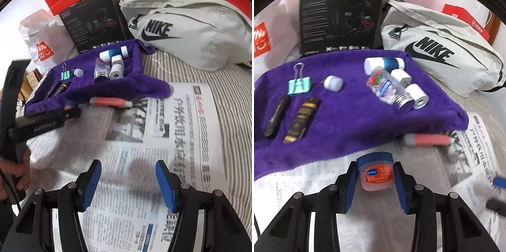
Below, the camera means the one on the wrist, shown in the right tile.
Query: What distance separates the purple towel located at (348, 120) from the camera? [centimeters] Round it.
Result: 15 cm.
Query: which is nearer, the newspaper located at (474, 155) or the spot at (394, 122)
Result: The spot at (394, 122).
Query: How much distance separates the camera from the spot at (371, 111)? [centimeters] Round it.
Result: 17 cm.
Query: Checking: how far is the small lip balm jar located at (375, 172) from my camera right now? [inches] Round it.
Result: 4 in.
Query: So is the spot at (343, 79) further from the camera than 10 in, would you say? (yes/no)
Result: No.
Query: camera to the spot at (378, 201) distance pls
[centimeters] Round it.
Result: 11 cm.
